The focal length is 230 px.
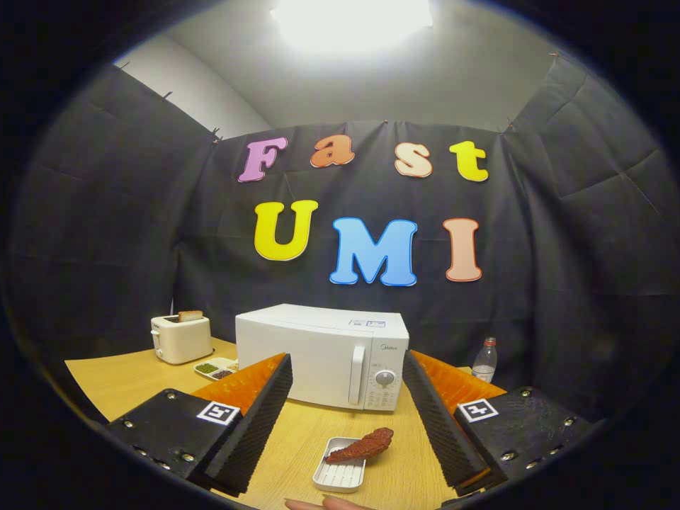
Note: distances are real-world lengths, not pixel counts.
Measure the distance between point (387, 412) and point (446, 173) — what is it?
3.460 ft

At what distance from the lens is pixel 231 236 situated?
1.024 m

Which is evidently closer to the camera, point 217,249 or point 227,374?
point 227,374

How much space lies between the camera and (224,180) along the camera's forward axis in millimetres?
1113

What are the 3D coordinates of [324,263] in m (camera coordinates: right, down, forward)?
(-0.064, 0.037, 0.924)

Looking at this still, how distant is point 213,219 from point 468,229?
1.194 meters

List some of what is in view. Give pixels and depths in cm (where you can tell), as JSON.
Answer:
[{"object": "clear bottle", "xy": [485, 359]}, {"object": "cream toaster", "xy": [181, 339], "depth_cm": 55.8}, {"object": "wooden table", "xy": [123, 383]}, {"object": "white microwave", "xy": [321, 354], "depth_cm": 42.6}, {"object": "small white ribbed tray", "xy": [338, 472]}]

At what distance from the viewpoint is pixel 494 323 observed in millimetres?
733

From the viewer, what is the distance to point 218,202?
42.27 inches

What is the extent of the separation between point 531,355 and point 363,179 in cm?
114.2

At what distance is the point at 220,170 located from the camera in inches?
44.51

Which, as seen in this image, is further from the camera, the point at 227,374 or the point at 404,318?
the point at 404,318

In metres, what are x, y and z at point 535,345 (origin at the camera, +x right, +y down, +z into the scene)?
(0.762, 0.397, 0.594)

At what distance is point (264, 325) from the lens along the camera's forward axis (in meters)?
0.459

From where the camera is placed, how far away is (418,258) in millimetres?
860

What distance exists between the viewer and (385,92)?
1769mm

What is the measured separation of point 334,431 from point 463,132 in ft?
4.831

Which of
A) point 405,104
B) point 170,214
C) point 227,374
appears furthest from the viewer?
point 405,104
